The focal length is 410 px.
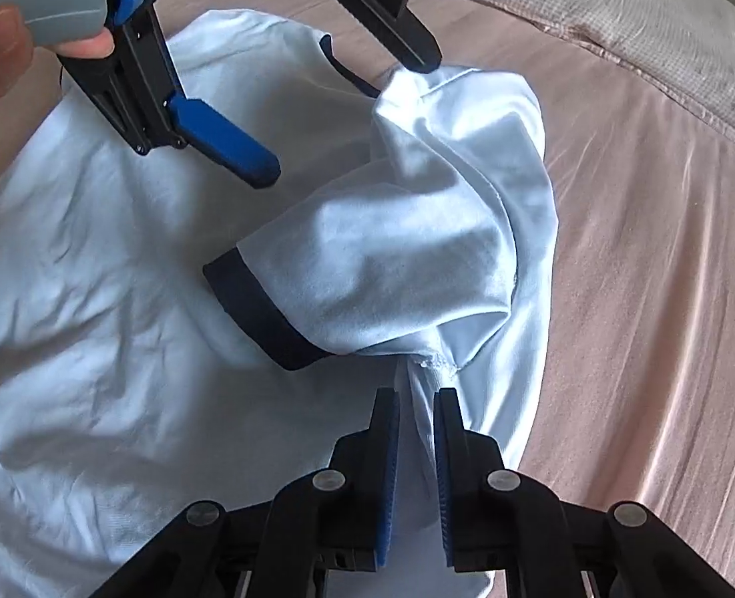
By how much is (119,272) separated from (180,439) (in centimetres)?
8.9

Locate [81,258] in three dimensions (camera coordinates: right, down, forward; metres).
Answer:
(-0.153, -0.020, 0.179)

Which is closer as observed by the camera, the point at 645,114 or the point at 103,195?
the point at 103,195

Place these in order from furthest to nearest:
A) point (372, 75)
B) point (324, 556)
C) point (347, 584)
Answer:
point (372, 75) → point (347, 584) → point (324, 556)

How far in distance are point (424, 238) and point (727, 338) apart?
198 millimetres

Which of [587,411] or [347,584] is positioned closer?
[347,584]

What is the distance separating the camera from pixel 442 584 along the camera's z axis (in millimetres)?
112

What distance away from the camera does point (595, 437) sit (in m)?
0.150

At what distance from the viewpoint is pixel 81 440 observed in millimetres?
144

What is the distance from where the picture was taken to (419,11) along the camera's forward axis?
32.3cm

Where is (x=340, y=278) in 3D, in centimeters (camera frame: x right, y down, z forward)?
(-0.8, -0.6, 12.1)

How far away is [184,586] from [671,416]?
7.94 inches

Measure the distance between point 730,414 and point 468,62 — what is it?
1.009 ft

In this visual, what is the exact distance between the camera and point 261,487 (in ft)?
0.469

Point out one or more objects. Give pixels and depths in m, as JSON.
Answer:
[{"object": "pale blue T-shirt", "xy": [87, 263], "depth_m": 0.179}, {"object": "pink bedsheet", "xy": [687, 243], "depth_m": 0.201}, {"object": "navy cuff", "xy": [260, 310], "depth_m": 0.130}]

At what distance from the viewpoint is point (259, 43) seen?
9.22 inches

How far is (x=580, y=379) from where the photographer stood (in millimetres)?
163

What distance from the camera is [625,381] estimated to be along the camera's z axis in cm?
16.1
